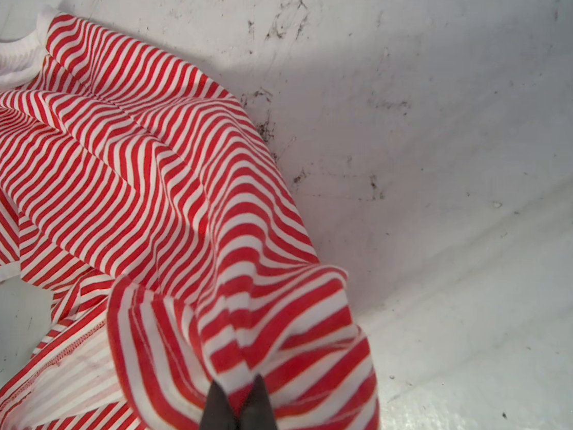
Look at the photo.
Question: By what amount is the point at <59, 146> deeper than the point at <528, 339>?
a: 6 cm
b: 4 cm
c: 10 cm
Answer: a

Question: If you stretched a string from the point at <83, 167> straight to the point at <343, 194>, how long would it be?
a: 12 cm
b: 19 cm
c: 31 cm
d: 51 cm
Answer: b

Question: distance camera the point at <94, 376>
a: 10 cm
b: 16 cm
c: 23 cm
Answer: c

